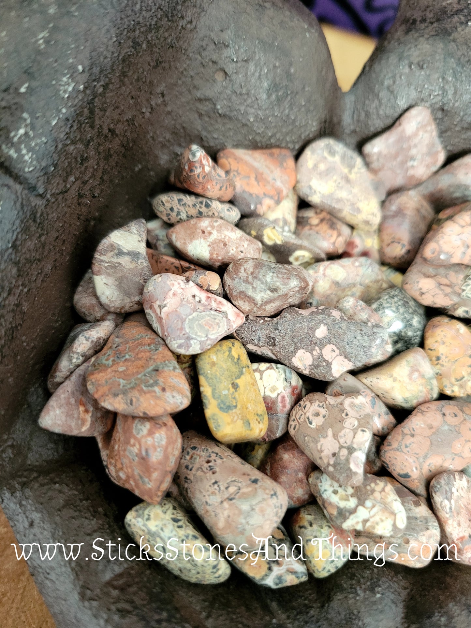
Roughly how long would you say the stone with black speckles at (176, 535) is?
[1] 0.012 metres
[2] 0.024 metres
2

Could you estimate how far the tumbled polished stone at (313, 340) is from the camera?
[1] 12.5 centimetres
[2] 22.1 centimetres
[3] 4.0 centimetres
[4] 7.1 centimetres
1

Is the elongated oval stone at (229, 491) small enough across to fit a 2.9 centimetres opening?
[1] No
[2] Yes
2

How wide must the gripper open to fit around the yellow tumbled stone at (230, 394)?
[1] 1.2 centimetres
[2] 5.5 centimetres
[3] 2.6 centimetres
1

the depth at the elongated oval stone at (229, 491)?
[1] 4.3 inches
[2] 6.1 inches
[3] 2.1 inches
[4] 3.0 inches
1

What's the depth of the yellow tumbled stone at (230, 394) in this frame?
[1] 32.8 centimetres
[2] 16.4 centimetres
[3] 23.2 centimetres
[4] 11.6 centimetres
4

